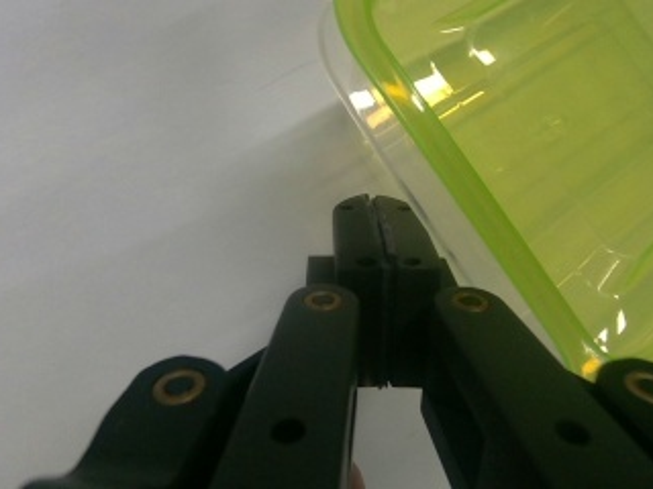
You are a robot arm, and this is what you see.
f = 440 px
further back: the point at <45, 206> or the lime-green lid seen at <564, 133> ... the lime-green lid seen at <564, 133>
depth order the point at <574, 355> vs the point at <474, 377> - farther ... the point at <574, 355>
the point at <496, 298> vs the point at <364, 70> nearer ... the point at <496, 298>
